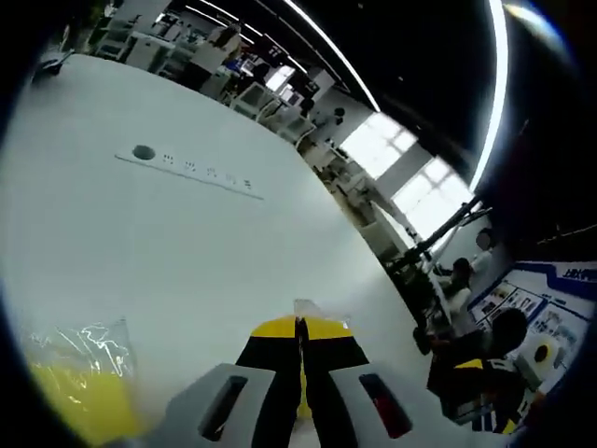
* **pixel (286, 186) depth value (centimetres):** 54
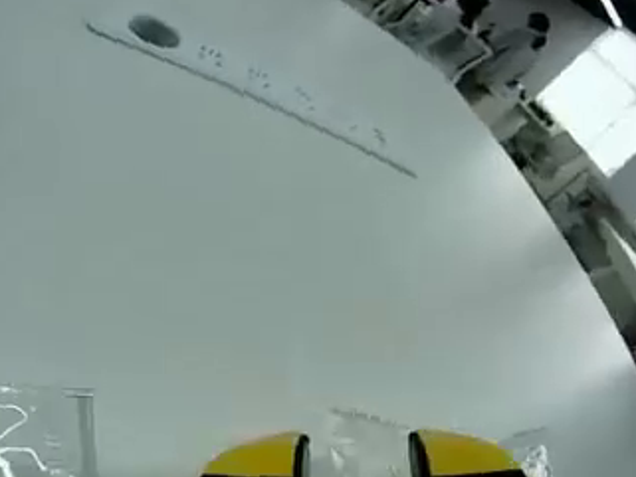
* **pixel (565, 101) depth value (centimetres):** 458
